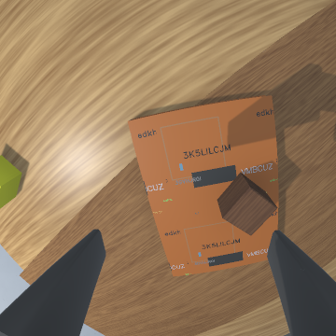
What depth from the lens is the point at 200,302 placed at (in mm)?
265

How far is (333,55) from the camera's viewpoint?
0.484 ft

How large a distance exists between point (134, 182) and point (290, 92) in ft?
0.57

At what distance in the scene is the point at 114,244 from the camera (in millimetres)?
236

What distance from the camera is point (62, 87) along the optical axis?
182 millimetres

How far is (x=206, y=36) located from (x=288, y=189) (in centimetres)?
17.1

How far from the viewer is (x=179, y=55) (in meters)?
0.17

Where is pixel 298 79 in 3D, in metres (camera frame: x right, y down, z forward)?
(0.120, -0.083, 0.162)

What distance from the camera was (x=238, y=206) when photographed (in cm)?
15.4

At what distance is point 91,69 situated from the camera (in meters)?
0.17

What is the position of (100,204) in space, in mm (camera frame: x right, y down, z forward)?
(-72, 39, 219)

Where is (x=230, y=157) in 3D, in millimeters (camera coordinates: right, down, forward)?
(53, -9, 176)

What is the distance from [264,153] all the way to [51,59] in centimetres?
22.0

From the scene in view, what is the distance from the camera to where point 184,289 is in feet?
0.84

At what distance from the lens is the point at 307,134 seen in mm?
178
